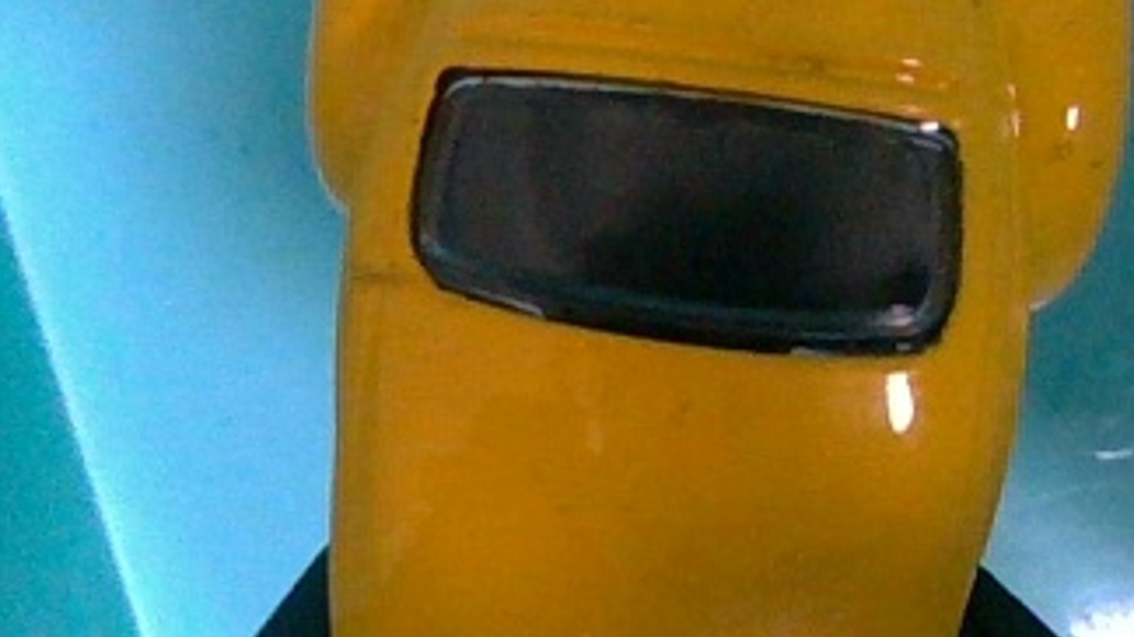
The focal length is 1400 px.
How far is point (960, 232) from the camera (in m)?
0.068
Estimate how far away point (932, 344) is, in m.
0.068
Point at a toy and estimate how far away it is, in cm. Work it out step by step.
Location: (719, 43)
Opposite edges: (351, 229), (1027, 323)
Span in the image = √((1027 - 351)² + (323 - 229)²) = 683 px
Real span ≈ 3.5 cm
Distance from the camera = focal length · real span / span in the image = 1400 · 3.5 / 683 = 7.2 cm
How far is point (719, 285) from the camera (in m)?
0.069
